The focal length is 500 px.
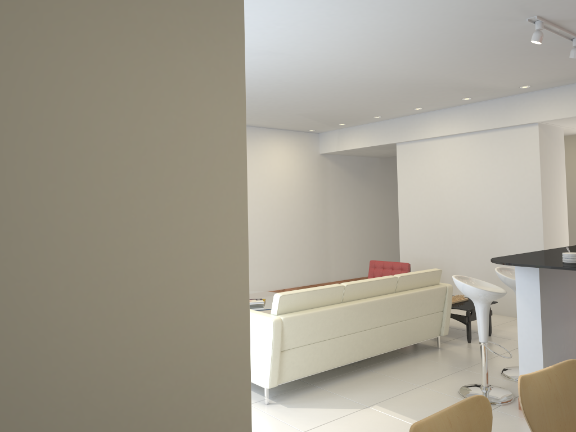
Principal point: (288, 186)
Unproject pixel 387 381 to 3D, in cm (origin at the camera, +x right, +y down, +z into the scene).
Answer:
(94, 183, 469)

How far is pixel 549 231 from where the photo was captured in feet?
23.0

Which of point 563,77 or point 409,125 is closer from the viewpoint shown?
point 563,77

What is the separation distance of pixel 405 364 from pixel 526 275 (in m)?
1.81

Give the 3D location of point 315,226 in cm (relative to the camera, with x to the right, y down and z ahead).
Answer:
(57, 81, 1017)

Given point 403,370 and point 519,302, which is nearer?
point 519,302

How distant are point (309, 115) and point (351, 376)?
4647 mm

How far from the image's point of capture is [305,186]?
33.0 ft

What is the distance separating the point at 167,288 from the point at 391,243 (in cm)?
1019

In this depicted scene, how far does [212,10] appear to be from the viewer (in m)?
2.07

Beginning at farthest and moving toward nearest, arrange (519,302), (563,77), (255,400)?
(563,77), (255,400), (519,302)

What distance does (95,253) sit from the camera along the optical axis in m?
1.72

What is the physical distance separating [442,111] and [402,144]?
3.25 ft

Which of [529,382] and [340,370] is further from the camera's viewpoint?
[340,370]

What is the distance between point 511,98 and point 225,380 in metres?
6.53

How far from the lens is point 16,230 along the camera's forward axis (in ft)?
5.17

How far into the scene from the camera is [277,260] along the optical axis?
375 inches

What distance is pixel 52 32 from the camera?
167 cm

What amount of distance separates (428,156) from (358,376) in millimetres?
4543

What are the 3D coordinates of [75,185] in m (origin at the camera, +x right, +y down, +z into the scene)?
(-0.72, 0.00, 1.70)

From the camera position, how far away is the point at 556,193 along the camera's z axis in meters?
7.21

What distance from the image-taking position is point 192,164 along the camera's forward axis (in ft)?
6.48

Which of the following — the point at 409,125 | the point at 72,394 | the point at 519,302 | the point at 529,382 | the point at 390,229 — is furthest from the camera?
the point at 390,229
